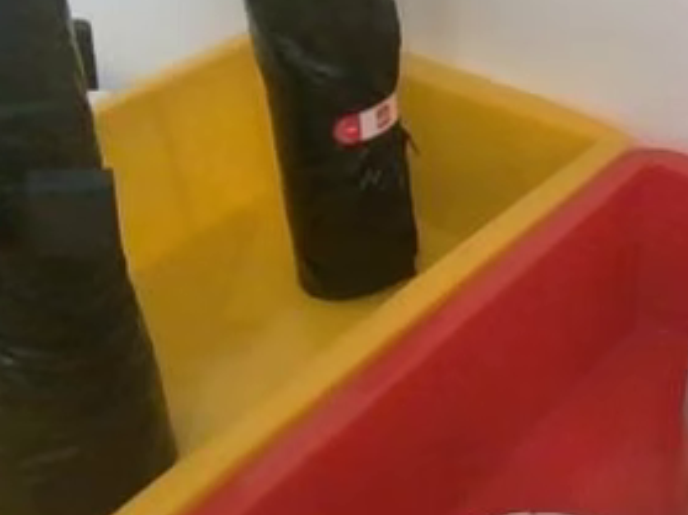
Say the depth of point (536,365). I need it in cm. 29.3 centimeters.
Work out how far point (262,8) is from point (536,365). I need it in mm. 135 millimeters.
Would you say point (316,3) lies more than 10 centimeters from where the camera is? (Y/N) Y.
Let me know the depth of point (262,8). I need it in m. 0.305 meters.
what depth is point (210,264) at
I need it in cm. 39.5 centimeters.
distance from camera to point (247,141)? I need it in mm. 414 millimeters.
